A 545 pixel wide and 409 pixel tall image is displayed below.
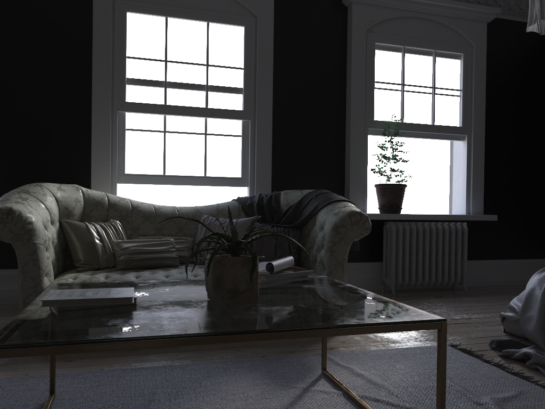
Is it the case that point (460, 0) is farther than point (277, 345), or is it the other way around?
point (460, 0)

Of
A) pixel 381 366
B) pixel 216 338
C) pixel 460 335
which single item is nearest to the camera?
pixel 216 338

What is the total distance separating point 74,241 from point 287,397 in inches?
86.7

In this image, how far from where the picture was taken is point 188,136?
4.99 metres

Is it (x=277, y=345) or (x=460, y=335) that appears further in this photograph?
(x=460, y=335)

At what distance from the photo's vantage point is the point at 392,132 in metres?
5.64

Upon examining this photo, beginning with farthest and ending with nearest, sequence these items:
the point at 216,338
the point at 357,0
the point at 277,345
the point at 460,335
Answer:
the point at 357,0, the point at 460,335, the point at 277,345, the point at 216,338

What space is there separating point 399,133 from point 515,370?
3.44 meters

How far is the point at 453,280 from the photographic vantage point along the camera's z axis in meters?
5.52

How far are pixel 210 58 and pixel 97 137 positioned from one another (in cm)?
143

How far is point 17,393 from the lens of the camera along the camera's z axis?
2.35 m

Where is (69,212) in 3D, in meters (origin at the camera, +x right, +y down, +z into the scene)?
(-1.65, -0.01, 3.84)

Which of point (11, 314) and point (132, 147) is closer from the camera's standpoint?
point (11, 314)

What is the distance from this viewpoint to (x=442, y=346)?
5.44 ft

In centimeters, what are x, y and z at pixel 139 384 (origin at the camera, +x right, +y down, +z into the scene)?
(-70, 90, 249)

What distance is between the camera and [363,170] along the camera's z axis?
5446 mm

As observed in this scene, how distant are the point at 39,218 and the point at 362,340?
2.45m

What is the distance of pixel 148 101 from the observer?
4.82 meters

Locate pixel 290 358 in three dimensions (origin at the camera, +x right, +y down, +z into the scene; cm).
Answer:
(12, 91, 298)

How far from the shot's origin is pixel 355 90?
5.41 metres

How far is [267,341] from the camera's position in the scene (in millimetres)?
3359

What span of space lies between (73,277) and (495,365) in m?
2.86

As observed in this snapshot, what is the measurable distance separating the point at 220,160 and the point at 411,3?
2.92 m
